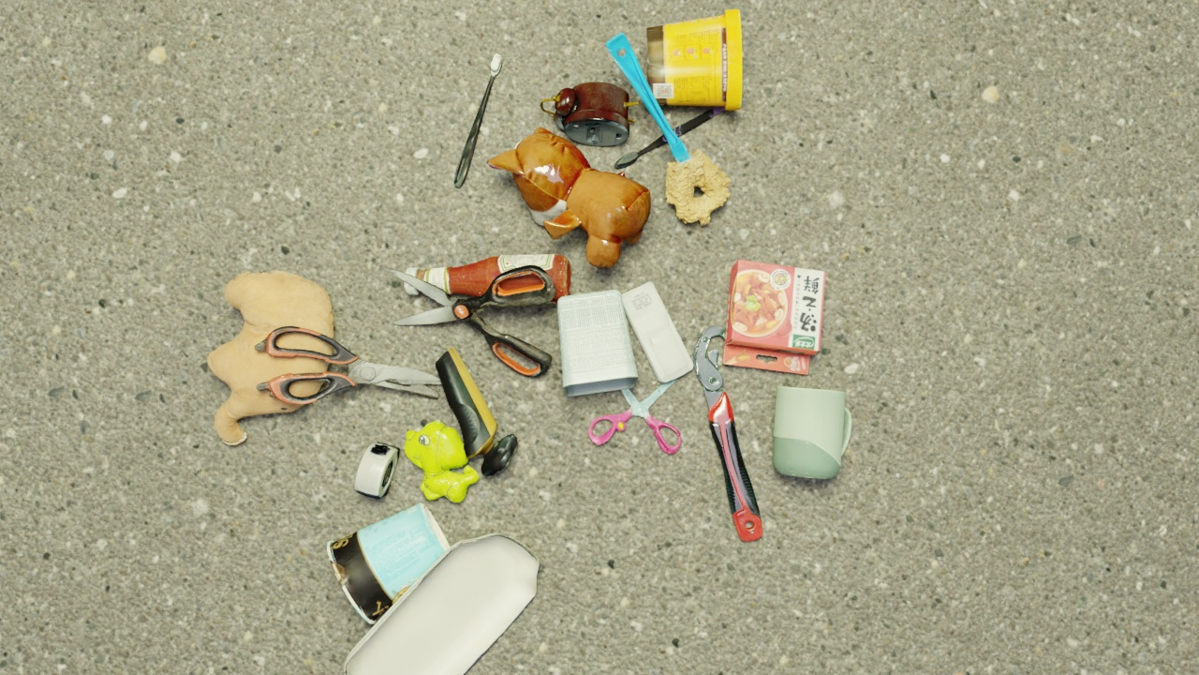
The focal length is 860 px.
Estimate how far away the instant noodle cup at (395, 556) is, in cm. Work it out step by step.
Edge pixels: (341, 587), (444, 535)
Real span ~ 13.8 cm
Span in pixels = sqrt((444 - 341)**2 + (587 - 535)**2) = 115 px
Distance from the camera = focal length * real span / span in pixels = 860 * 13.8 / 115 = 103.2 cm
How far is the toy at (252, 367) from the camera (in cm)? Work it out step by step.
Edge pixels: (282, 270), (238, 445)
Real span ~ 21.9 cm
Span in pixels = sqrt((282 - 238)**2 + (445 - 270)**2) = 180 px
Distance from the camera = focal length * real span / span in pixels = 860 * 21.9 / 180 = 104.6 cm
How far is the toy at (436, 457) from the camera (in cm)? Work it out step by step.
Edge pixels: (424, 425), (459, 502)
Real span ~ 10.5 cm
Span in pixels = sqrt((459 - 424)**2 + (502 - 425)**2) = 85 px
Distance from the camera = focal length * real span / span in pixels = 860 * 10.5 / 85 = 106.2 cm
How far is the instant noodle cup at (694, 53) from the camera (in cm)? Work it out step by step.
Edge pixels: (728, 9), (728, 110)
Real span ~ 12.5 cm
Span in pixels = 110 - 9 = 101 px
Distance from the camera = focal length * real span / span in pixels = 860 * 12.5 / 101 = 106.4 cm
